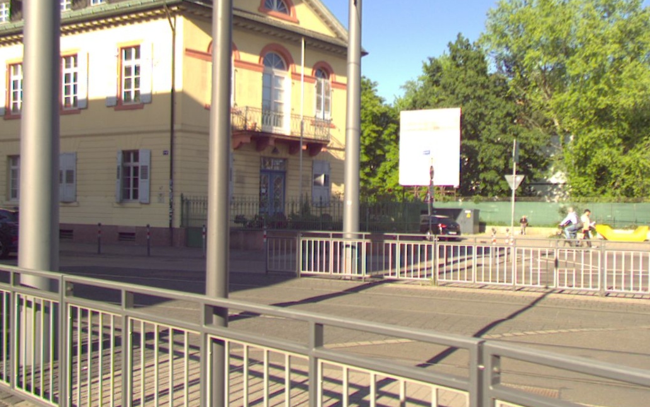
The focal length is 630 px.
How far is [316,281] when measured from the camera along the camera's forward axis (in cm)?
1316

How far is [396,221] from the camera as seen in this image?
21.5m

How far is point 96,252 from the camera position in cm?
2313

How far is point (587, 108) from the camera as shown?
52361 millimetres

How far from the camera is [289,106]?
90.0 feet

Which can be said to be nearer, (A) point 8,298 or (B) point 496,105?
(A) point 8,298

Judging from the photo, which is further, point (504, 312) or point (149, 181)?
point (149, 181)

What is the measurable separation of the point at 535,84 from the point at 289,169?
130 feet

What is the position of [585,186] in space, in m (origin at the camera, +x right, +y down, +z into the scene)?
(23.66, -1.49, 57.93)

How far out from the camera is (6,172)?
28100 mm

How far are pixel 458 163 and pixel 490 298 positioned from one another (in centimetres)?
4097

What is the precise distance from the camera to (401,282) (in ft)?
45.1

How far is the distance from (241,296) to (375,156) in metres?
64.7

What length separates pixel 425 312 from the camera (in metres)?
9.39

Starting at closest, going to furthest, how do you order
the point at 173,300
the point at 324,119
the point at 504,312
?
1. the point at 504,312
2. the point at 173,300
3. the point at 324,119

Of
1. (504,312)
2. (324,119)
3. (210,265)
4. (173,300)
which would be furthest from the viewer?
(324,119)

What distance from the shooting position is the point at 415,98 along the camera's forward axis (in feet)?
192

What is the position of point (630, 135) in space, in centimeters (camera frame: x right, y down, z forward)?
(3067, -668, 6420)

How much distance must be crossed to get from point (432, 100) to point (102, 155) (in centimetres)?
4371

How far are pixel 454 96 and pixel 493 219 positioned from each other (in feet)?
43.4

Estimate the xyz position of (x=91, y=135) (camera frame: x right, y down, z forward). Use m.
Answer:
(-9.59, -2.71, 25.49)

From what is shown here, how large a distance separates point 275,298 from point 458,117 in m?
42.7
